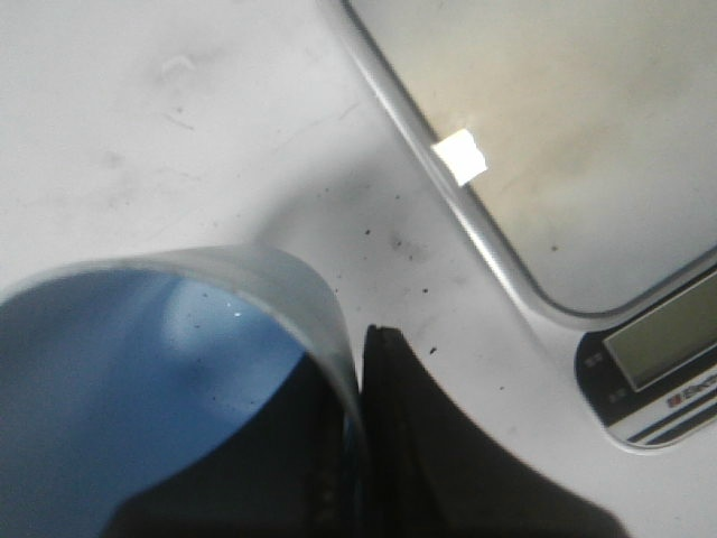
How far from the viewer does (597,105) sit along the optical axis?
152 mm

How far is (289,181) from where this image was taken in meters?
0.200

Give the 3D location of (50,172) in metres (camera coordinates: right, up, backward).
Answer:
(-0.115, 0.027, -0.206)

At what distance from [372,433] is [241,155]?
136mm

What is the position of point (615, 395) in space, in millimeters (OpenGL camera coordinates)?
(83, -49, -179)

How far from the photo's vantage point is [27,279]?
0.196m

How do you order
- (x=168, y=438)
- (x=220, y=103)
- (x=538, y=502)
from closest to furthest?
(x=538, y=502)
(x=168, y=438)
(x=220, y=103)

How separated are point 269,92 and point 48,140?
0.278 feet

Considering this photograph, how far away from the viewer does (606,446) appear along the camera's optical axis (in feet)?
0.663

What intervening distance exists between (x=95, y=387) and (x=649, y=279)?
156 mm

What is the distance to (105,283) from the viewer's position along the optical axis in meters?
0.152

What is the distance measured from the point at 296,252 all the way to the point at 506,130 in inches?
3.45

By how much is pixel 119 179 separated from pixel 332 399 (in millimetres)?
151

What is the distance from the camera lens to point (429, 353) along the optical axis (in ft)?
0.667

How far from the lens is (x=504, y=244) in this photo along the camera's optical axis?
0.161 meters

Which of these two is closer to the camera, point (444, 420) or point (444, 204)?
point (444, 420)

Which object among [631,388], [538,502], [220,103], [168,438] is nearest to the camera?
[538,502]

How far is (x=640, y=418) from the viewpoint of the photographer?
18.0 cm

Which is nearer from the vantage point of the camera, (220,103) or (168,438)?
(168,438)

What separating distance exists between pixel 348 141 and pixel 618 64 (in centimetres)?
8.9

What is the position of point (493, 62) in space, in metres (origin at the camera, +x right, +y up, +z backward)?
(0.037, 0.051, -0.154)

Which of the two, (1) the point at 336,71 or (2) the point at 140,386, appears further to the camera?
(1) the point at 336,71

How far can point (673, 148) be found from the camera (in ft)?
0.500
